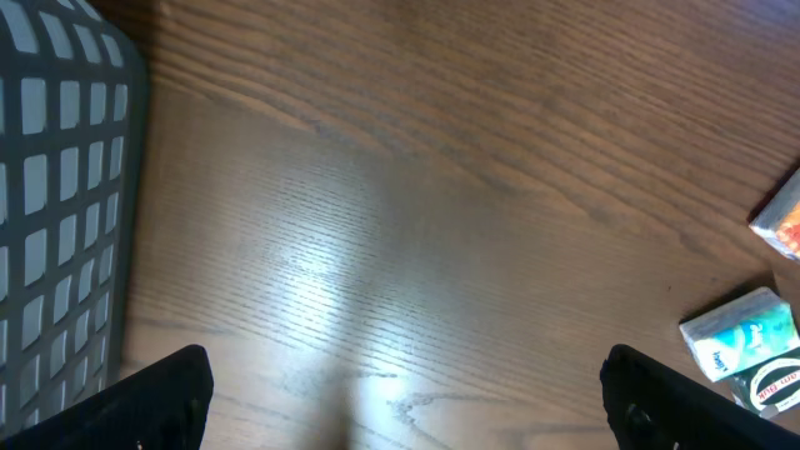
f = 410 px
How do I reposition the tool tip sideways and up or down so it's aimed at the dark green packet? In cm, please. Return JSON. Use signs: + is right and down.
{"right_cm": 31.4, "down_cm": 20.5}
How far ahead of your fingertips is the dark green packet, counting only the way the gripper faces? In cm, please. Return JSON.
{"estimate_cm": 18.1}
